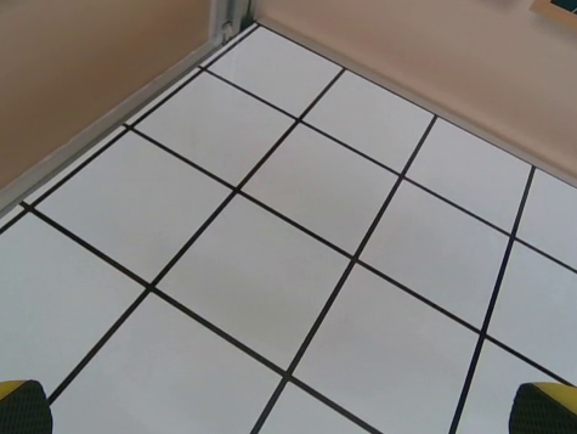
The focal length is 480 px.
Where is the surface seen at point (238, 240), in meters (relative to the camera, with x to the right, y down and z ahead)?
(-0.034, 0.016, 0.331)

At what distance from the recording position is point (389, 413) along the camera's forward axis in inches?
11.01

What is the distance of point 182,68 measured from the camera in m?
0.425

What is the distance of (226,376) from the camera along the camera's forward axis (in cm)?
27.2

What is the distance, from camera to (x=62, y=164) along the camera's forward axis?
0.336 m

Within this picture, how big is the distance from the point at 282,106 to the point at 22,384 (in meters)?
0.366

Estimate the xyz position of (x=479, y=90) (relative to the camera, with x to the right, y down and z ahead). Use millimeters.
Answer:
(183, -121, 468)

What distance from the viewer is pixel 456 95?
18.89 inches

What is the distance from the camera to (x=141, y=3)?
0.389 meters

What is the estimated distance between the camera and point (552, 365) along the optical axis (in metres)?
0.324

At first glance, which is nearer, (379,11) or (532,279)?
(532,279)

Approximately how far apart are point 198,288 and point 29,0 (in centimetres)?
21.0

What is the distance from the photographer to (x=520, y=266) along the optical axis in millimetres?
371

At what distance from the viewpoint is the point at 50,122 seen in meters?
0.348

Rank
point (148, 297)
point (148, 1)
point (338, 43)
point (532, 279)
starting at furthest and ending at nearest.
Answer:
point (338, 43) > point (148, 1) > point (532, 279) > point (148, 297)

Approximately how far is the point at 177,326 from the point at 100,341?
4.4cm

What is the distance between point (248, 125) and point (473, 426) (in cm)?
27.3

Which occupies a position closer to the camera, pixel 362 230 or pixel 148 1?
pixel 362 230

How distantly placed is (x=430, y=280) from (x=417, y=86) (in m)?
0.231

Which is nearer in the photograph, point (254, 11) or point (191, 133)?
point (191, 133)

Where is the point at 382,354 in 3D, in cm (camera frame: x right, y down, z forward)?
(5.9, 8.6, 30.2)

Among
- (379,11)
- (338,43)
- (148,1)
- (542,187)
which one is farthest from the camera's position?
(338,43)

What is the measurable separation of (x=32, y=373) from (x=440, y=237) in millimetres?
289
